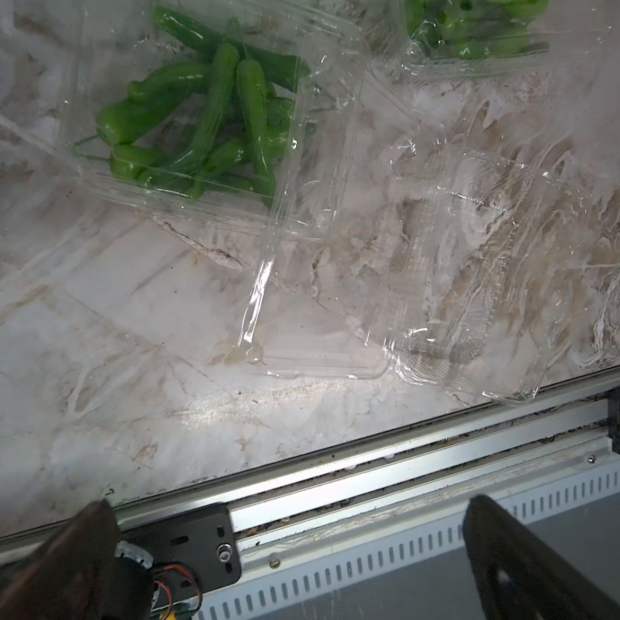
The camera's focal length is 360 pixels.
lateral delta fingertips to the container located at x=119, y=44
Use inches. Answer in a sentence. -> Taken left-right from the claw, the container located at x=119, y=44 is located 4.9 inches to the left.
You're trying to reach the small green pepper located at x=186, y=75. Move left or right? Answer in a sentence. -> The side of the gripper that the small green pepper located at x=186, y=75 is on is the left.
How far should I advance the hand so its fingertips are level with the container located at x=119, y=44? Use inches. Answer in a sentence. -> Along where the gripper points, the separation between its tips and the container located at x=119, y=44 is 9.9 inches.
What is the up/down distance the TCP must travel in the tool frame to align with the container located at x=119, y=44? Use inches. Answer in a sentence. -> In the gripper's frame, the container located at x=119, y=44 sits relative to its pointing line, up or down, at 5.3 inches up.
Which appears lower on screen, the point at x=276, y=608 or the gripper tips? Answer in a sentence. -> In the image, the point at x=276, y=608 appears lower than the gripper tips.
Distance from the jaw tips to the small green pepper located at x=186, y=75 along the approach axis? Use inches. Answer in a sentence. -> Moving straight along its axis, the tool tip reaches the level of the small green pepper located at x=186, y=75 after 8.6 inches.
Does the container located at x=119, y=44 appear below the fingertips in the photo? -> No.
